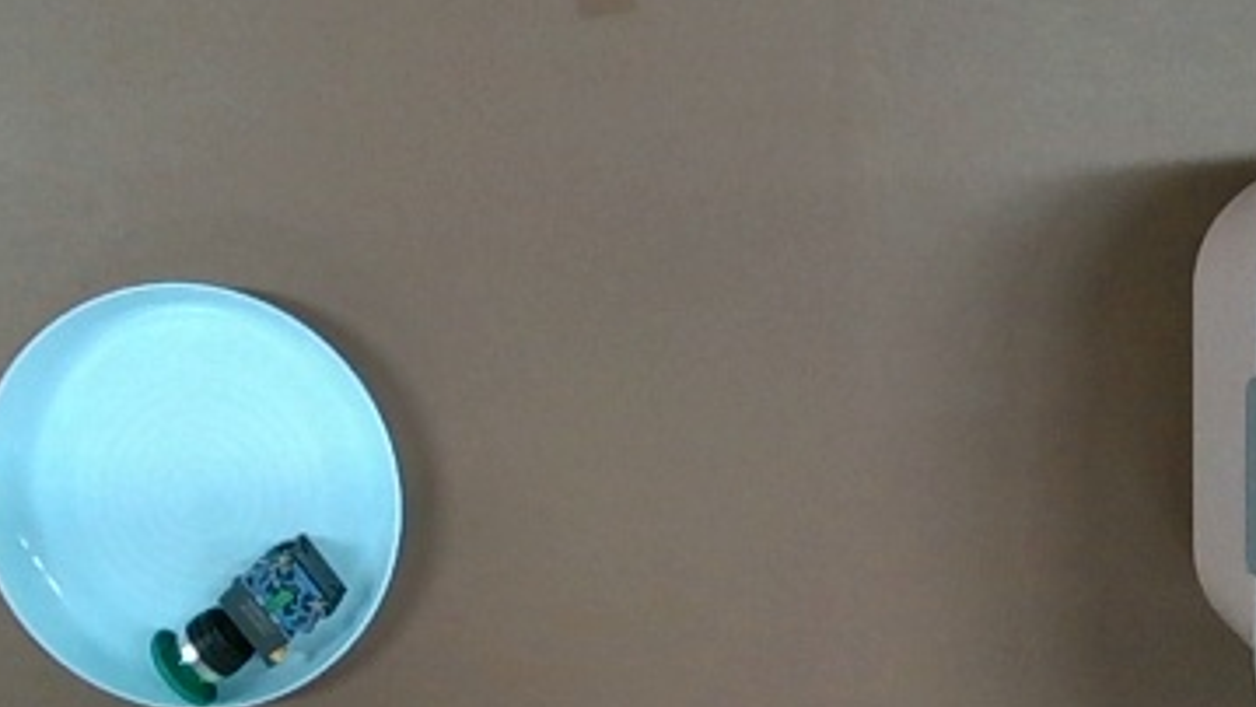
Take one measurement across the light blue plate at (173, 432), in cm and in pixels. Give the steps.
Actual size ≈ 18.4 cm
Opposite edges: (41, 643), (333, 351)
Size in the image = sqrt((333 - 41)^2 + (643 - 351)^2) = 413 px
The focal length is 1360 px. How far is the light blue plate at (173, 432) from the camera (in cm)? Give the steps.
Distance from the camera = focal length * actual size / size in the image = 1360 * 18.4 / 413 = 60.6 cm
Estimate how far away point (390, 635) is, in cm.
59.4
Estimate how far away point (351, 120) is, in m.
0.559
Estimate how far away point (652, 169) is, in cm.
55.5
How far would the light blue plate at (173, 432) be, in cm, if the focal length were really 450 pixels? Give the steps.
Distance from the camera = focal length * actual size / size in the image = 450 * 18.4 / 413 = 20.0 cm
